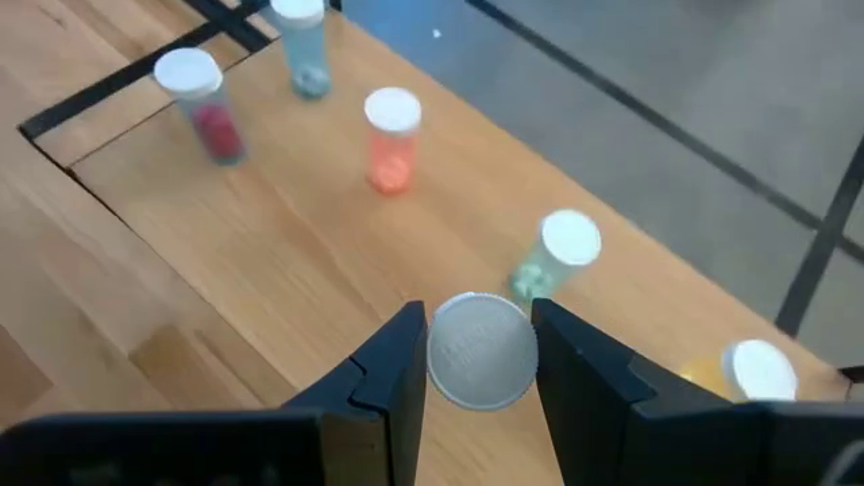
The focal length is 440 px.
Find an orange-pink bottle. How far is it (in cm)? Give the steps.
Location: (394, 112)
Opposite edges: (371, 141), (416, 141)
Size in pixels = 416 - 371 = 45 px
True size ~ 2.2 cm
Distance from the camera = focal length * true size / size in pixels = 440 * 2.2 / 45 = 21.5 cm
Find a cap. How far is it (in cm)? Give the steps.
Location: (481, 344)
Opposite edges: (482, 293), (482, 409)
Size in pixels = 409 - 293 = 116 px
True size ~ 2.4 cm
Distance from the camera = focal length * true size / size in pixels = 440 * 2.4 / 116 = 9.1 cm
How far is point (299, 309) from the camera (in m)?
0.221
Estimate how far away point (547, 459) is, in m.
0.205
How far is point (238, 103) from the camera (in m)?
0.275
